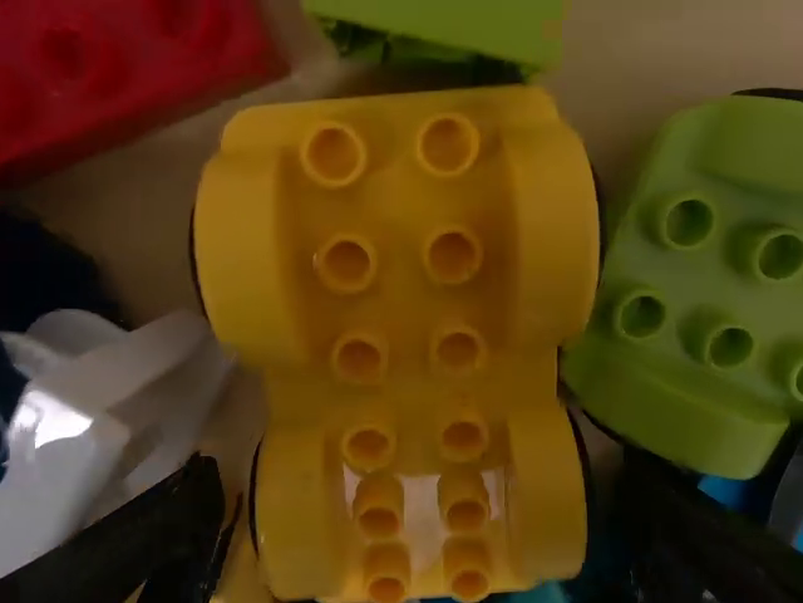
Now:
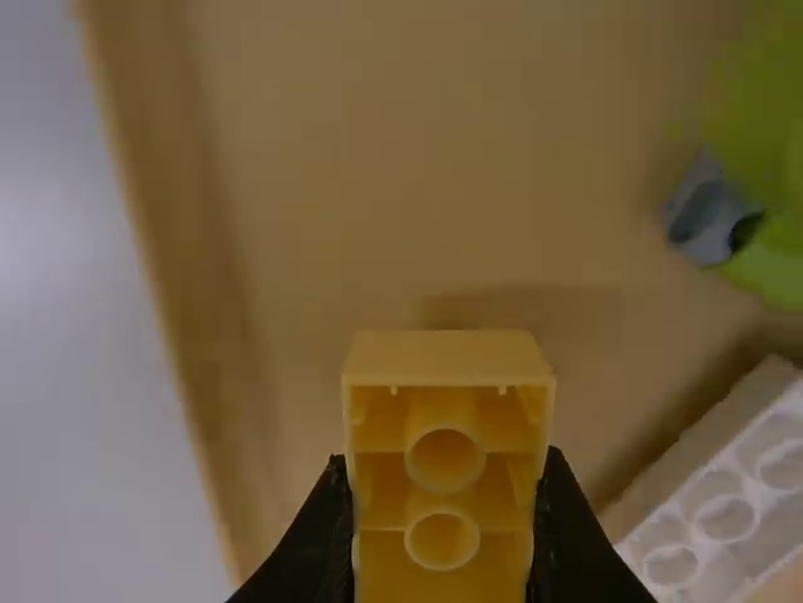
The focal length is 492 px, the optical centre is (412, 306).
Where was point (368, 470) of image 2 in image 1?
moved
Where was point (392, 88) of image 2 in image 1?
out of view
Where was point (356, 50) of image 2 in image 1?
out of view
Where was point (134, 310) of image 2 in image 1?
out of view
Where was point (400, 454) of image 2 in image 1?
moved
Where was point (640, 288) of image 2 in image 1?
out of view
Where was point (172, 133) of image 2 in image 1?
out of view
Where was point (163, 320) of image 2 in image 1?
out of view
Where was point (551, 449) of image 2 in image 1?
on the gripper
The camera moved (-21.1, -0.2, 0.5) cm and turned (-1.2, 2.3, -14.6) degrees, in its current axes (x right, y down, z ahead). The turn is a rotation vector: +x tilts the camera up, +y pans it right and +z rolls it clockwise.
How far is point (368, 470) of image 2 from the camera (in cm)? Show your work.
In image 1: it moved, so can't triangulate
Estimated depth ≈ 8.1 cm
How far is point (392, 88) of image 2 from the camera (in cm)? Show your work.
In image 1: out of view, so can't triangulate
Estimated depth ≈ 9.2 cm
